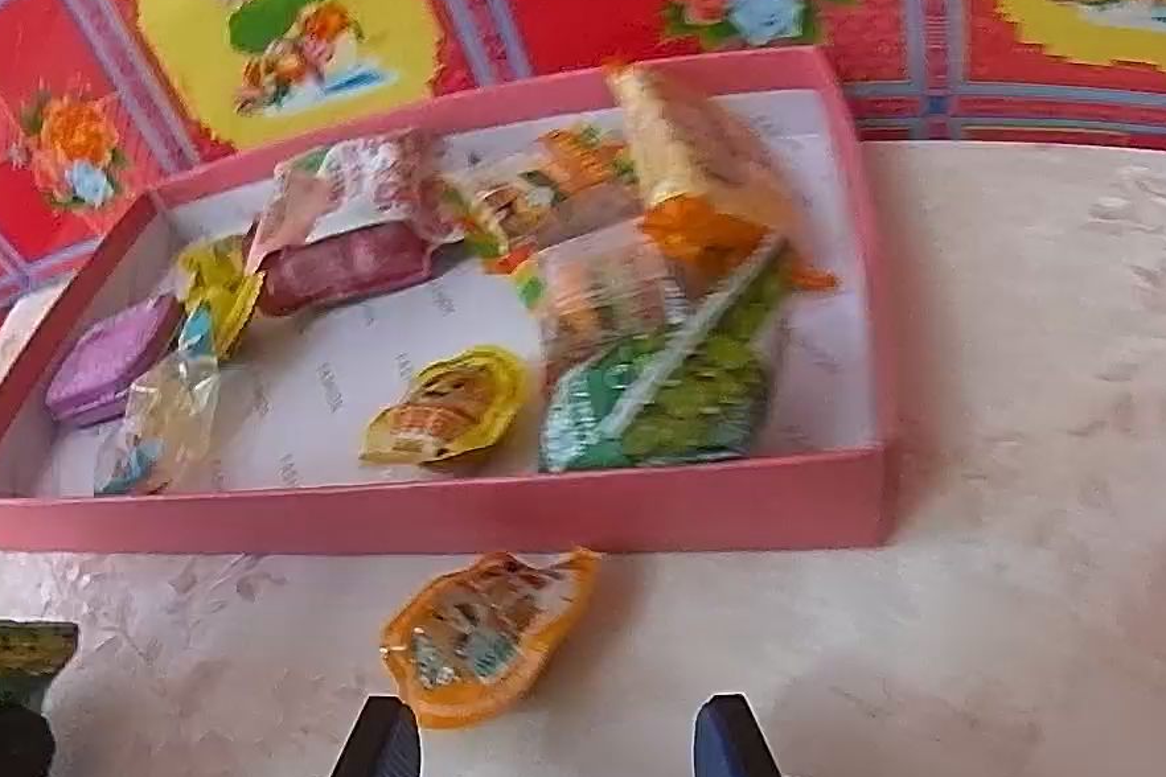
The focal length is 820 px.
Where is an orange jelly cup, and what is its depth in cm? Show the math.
Position in the image: (488, 633)
Endpoints: (391, 683), (594, 587)
Size in pixels = √((594 - 391)² + (683 - 587)²) = 225 px
Real size ≈ 4.3 cm
Distance from the camera = focal length × real size / size in pixels = 820 × 4.3 / 225 = 15.7 cm
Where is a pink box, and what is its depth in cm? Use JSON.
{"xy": [428, 514], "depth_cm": 16.1}
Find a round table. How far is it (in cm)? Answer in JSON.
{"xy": [1156, 613], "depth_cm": 12.6}
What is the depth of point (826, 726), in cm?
13.6
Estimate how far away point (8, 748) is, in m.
0.15
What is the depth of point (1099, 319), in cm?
16.9
